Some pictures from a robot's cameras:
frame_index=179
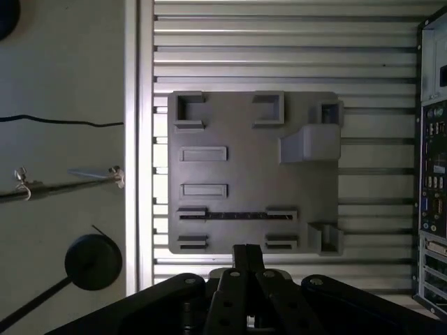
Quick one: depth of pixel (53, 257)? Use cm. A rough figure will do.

Approximately 118 centimeters.

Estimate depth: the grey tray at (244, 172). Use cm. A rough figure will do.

Depth: 35 centimeters.

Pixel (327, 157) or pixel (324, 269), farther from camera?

My answer is pixel (324, 269).

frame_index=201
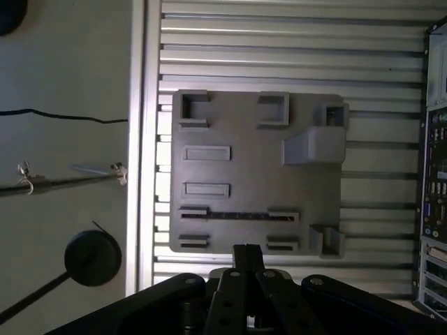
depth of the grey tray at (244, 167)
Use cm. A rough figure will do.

The camera is 35 centimeters from the grey tray at (244, 167).

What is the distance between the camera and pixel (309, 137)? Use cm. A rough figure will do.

Close to 21 centimeters.

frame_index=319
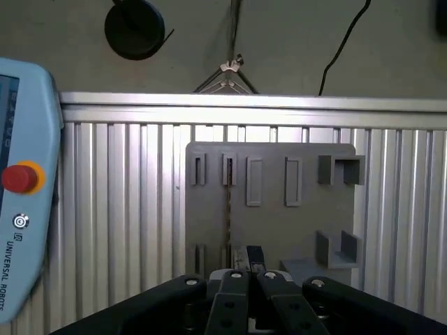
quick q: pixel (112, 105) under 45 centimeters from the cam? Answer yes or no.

yes

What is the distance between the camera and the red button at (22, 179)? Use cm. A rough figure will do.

Somewhere near 28 centimeters.

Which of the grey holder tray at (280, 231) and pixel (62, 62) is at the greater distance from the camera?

It's pixel (62, 62).

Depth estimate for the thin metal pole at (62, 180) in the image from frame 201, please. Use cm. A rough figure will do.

That's 53 centimeters.

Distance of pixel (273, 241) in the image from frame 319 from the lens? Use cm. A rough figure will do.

Its depth is about 34 centimeters.

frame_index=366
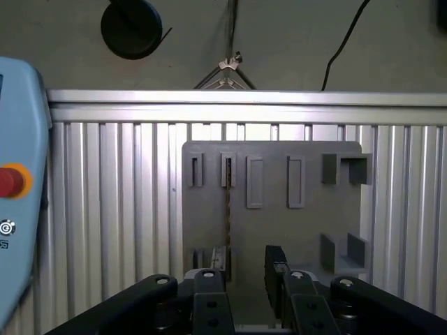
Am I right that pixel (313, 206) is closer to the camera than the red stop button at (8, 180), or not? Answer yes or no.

no

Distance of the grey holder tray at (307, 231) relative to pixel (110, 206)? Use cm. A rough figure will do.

Close to 23 centimeters.

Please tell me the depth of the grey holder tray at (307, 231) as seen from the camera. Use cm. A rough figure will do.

The camera is 32 centimeters from the grey holder tray at (307, 231).

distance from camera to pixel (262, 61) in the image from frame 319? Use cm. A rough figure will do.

It's roughly 112 centimeters from the lens.

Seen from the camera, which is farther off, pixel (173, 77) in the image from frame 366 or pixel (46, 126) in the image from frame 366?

Pixel (173, 77) in the image from frame 366 is further away.

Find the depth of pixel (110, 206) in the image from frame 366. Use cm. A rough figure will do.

Estimated at 32 centimeters.

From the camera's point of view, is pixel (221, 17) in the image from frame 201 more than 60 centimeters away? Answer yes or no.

no

